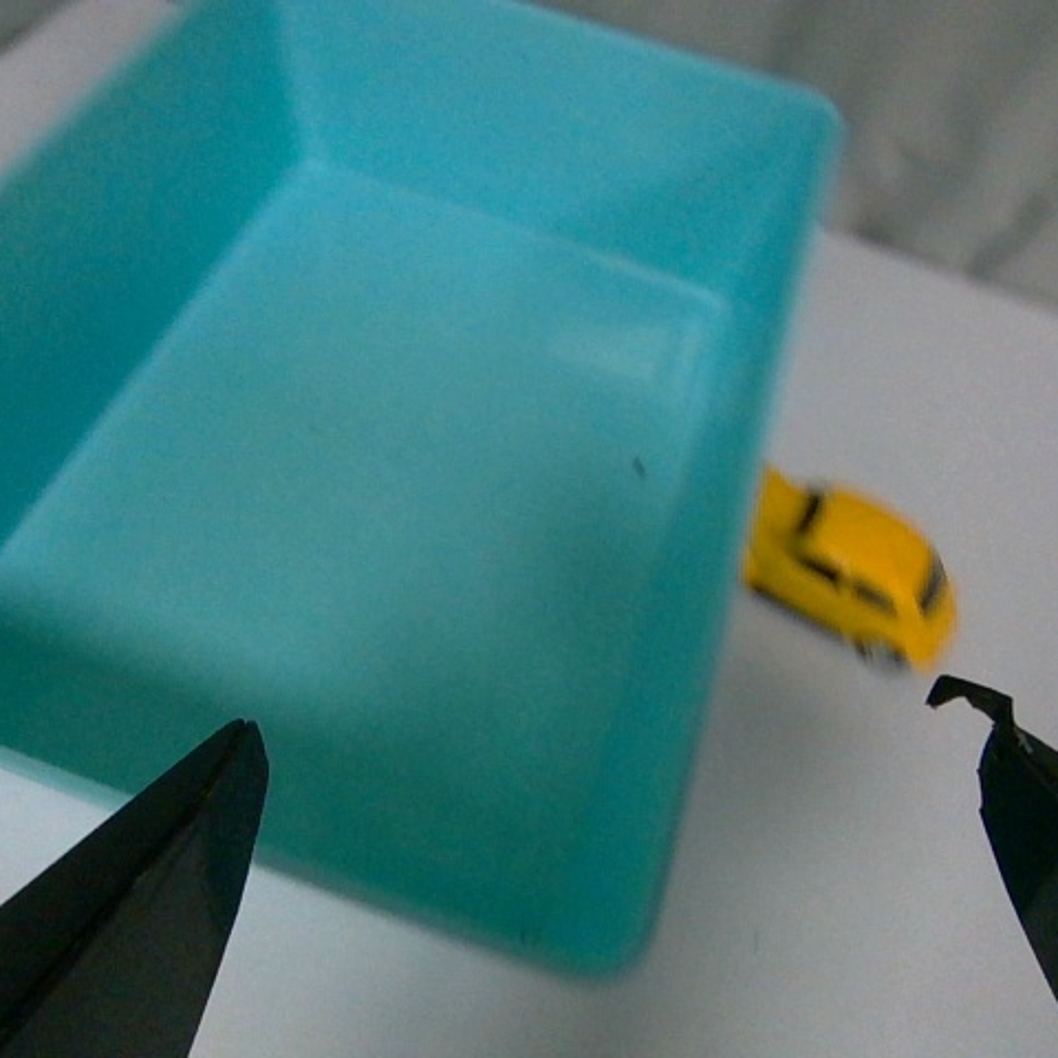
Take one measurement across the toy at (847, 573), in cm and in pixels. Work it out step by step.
True span ≈ 5.1 cm
Edge pixels: (818, 626), (886, 507)
Apparent span = √((886 - 818)² + (626 - 507)²) = 137 px
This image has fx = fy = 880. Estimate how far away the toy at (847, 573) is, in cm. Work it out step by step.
Depth = focal length × true span / apparent span = 880 × 5.1 / 137 = 32.8 cm
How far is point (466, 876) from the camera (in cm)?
27.4
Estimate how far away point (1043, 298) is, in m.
0.416
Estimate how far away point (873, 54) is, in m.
0.360
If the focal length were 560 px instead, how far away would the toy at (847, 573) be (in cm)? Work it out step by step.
Depth = focal length × true span / apparent span = 560 × 5.1 / 137 = 20.8 cm
